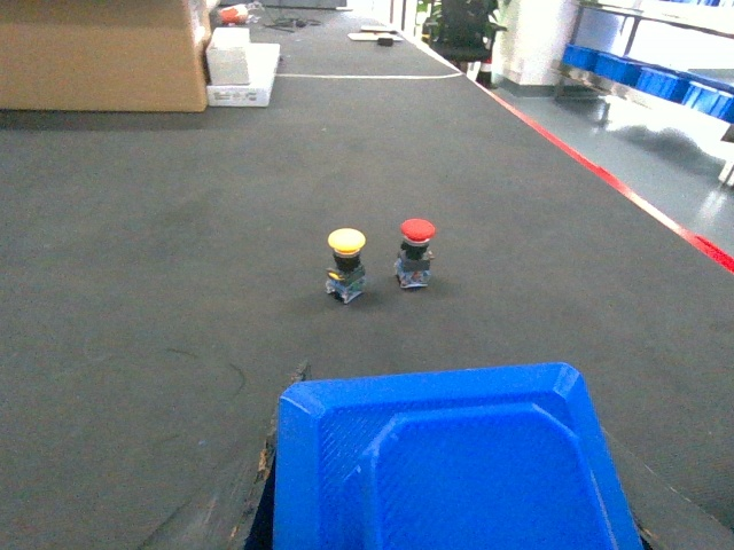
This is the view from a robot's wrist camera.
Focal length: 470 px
<question>What is the distance between the camera and the spot at pixel column 439, row 400 in metres?</question>
<answer>Close to 0.068 m.</answer>
<question>Farther one, the spot at pixel column 615, row 487 or the spot at pixel column 360, row 114?</question>
<answer>Probably the spot at pixel column 360, row 114.</answer>
<question>So how much further back is the spot at pixel column 193, row 47 than the spot at pixel column 373, row 456, then in metres?</question>
<answer>0.899 m behind.</answer>
<question>From where this photo was taken, how far away is the spot at pixel column 129, row 311 in metres?</question>
<answer>It's roughly 0.498 m from the lens.</answer>
<question>Less than 2.9 m from the camera: is that where the spot at pixel column 332, row 84 is? Write 1 for yes and 0 for no.</question>
<answer>1</answer>
<question>How far are the spot at pixel column 193, row 47 and the spot at pixel column 615, row 487 from each other in metres?</question>
<answer>1.120 m</answer>
